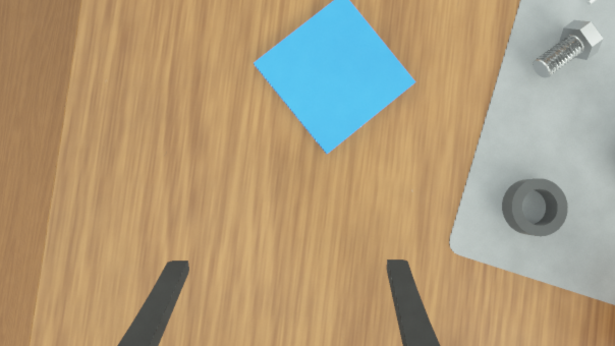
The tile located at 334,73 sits 432 millimetres from the camera.
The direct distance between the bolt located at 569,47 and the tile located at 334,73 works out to 208 millimetres.
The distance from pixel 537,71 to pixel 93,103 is 396 millimetres.
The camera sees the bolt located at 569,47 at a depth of 426 millimetres.
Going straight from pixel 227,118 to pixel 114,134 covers 99 millimetres.
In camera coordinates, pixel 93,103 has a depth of 424 millimetres.
